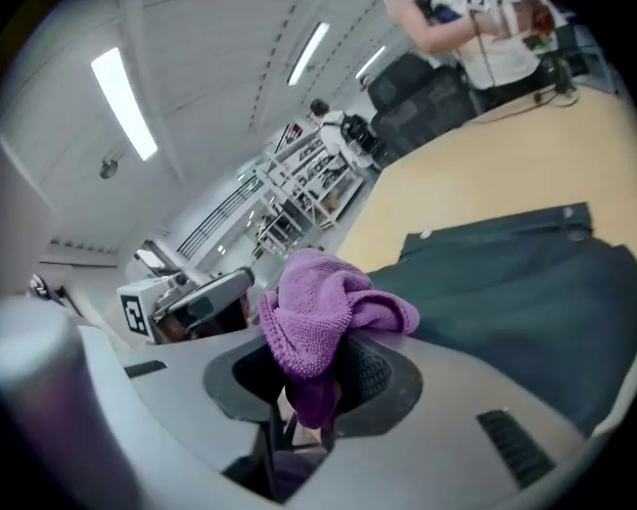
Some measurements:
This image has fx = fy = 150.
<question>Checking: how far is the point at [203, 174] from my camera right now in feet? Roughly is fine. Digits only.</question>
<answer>8</answer>
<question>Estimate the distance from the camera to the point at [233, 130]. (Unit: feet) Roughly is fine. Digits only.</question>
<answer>7</answer>
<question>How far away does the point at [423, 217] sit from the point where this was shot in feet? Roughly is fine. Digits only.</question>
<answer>1</answer>
